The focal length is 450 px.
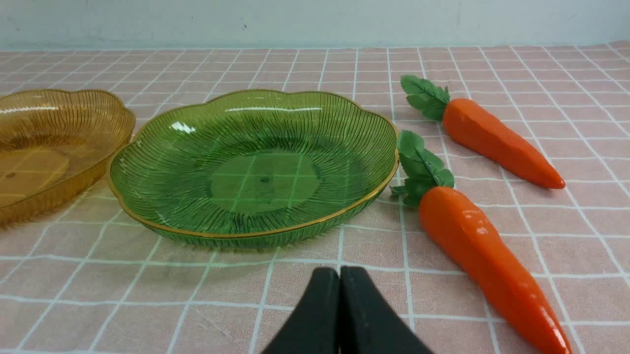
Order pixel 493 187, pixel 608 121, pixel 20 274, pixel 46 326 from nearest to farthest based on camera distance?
pixel 46 326 → pixel 20 274 → pixel 493 187 → pixel 608 121

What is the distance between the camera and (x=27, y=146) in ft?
1.60

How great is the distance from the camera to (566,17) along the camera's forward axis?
2.296 ft

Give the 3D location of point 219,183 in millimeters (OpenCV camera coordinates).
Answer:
(-100, -2, 422)

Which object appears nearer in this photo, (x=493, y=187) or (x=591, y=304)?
(x=591, y=304)

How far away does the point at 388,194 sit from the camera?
39.9 cm

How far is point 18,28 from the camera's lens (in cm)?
77.2

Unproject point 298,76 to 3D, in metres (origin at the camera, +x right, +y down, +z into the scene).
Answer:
(-0.038, -0.157, 0.644)

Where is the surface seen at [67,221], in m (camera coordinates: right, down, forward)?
(-0.219, 0.031, 0.383)

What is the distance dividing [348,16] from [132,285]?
561mm

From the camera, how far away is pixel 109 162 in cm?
37.9

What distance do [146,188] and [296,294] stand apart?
7.01 inches

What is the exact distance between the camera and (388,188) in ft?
1.33

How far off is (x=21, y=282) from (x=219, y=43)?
0.54m

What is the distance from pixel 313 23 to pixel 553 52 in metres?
0.38

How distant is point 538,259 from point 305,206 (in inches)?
7.35

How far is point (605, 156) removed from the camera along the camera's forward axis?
441 millimetres

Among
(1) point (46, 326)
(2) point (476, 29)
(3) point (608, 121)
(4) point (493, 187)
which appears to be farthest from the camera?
(2) point (476, 29)

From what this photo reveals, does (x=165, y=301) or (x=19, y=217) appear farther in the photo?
(x=19, y=217)

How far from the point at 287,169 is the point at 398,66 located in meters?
0.31

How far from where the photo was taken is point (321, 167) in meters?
0.44

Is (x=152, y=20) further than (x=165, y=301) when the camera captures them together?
Yes

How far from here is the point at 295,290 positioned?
0.31 metres
